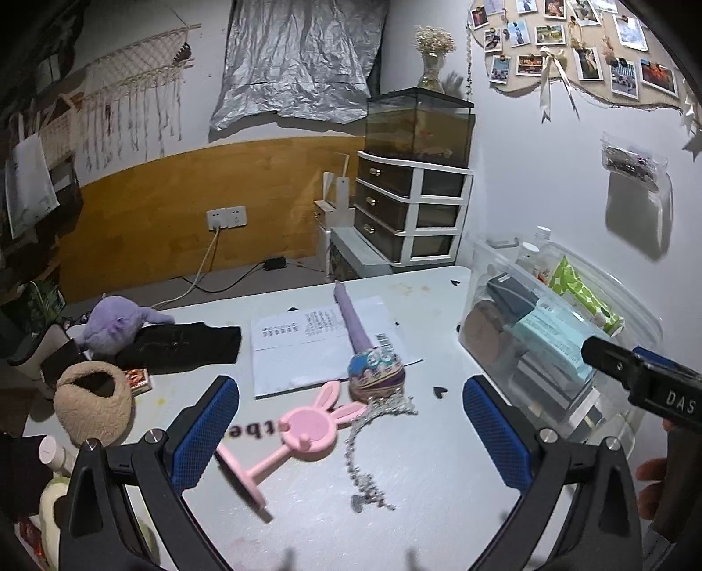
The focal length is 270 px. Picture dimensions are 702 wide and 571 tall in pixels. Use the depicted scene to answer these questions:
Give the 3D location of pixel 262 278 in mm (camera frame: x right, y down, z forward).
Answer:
(-340, -86, 1019)

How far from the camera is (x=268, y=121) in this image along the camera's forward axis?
33.01 inches

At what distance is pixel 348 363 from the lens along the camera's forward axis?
1.393ft

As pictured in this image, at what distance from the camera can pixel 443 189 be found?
63.6 cm

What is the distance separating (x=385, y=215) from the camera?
707 mm

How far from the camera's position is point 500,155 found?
519 millimetres

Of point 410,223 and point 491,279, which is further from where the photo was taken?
point 410,223

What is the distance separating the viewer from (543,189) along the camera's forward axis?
0.434 m

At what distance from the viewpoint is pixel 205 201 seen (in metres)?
0.916

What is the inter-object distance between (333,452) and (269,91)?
1.162 meters

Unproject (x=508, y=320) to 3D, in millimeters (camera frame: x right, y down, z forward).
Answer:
(238, 30, 350)

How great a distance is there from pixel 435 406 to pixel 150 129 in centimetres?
125.7

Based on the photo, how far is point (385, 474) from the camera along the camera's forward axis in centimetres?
28.0

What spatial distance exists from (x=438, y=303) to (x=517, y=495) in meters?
0.435

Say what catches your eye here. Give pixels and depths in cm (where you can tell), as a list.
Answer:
- purple plush (114, 325)
- silver bead chain (364, 485)
- white paper mailer (316, 347): 44.8 cm
- small card (138, 380): 33.4 cm
- fish tank (419, 128): 52.9 cm
- pink bunny hand mirror (307, 424)

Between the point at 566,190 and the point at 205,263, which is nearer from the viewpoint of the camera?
the point at 566,190

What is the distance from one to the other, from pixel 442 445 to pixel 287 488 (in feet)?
0.686

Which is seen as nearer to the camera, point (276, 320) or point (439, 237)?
point (276, 320)
